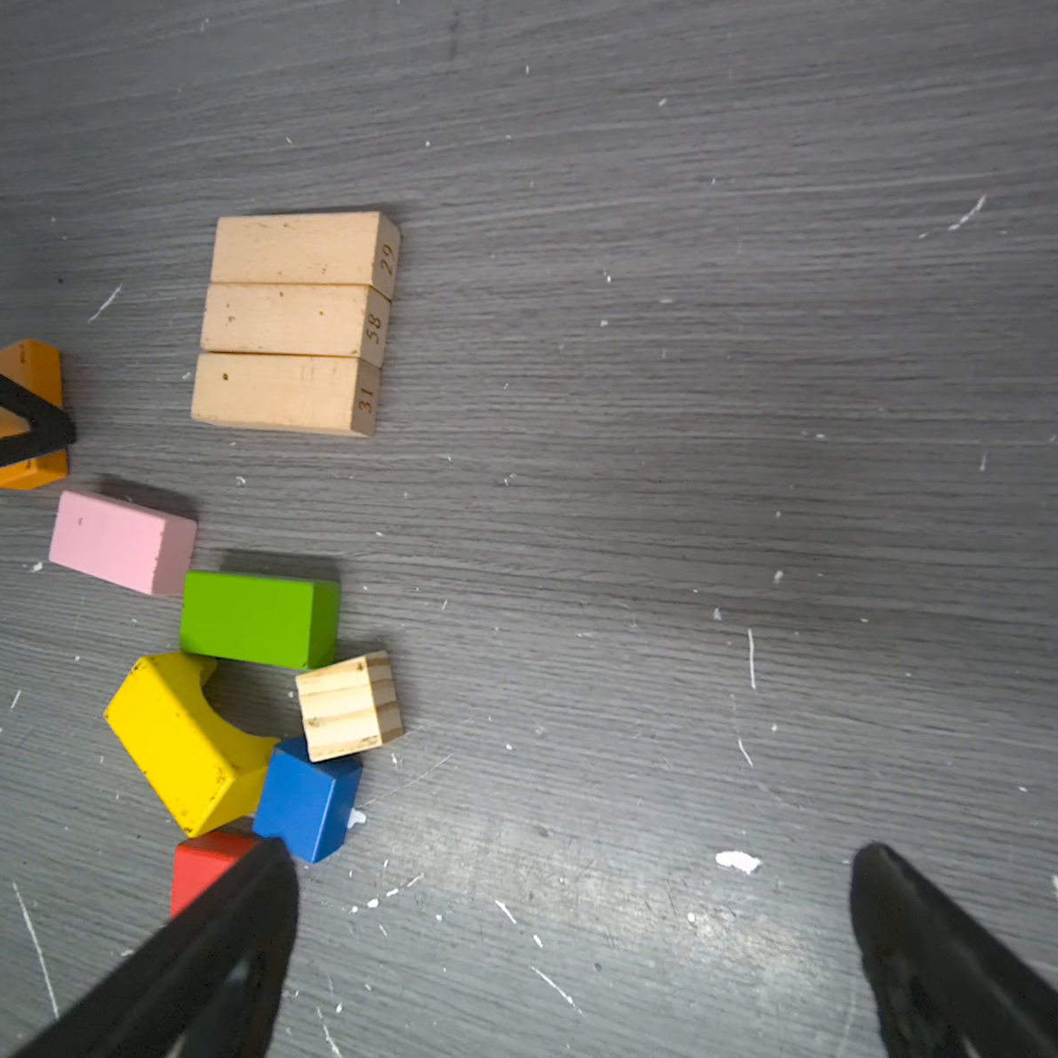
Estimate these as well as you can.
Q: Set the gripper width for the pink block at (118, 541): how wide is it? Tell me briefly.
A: The pink block at (118, 541) is roughly 1.2 inches across.
